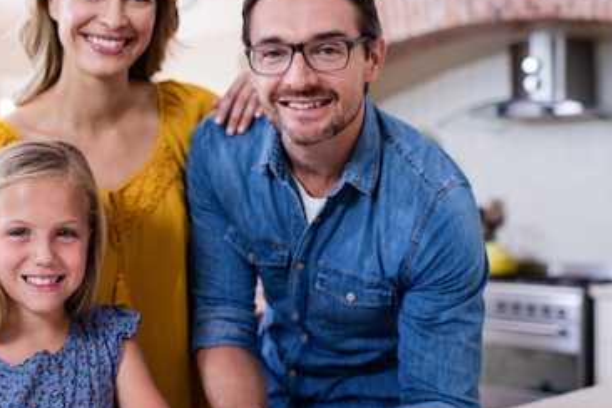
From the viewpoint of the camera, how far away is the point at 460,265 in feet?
5.14

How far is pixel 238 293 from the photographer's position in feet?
5.87

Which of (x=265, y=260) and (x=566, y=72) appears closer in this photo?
(x=265, y=260)

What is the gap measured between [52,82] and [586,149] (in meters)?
3.91

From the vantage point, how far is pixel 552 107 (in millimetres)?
5033

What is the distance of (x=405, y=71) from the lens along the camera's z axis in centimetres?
584

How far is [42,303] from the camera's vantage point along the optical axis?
145cm

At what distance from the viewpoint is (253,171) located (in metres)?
1.76

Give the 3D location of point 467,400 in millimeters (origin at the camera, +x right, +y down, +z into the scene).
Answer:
(252, 309, 1553)

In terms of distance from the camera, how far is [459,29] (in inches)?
200

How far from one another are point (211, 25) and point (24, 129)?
19.8ft

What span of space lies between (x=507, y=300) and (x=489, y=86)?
4.49ft

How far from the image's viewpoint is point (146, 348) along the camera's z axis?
1897 millimetres

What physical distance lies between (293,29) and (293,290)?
0.48m

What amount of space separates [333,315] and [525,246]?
397 cm

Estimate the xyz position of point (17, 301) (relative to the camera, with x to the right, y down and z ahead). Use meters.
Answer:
(-0.44, 0.15, 1.47)

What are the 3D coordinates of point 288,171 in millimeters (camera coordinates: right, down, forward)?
(-32, -58, 1745)

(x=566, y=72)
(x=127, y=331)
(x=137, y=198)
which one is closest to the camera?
(x=127, y=331)

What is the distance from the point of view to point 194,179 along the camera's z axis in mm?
1859

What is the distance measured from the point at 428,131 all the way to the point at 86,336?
4590mm

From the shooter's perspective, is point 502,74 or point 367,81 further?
point 502,74

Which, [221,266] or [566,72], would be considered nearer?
[221,266]

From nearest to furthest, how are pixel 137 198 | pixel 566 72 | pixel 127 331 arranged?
pixel 127 331
pixel 137 198
pixel 566 72
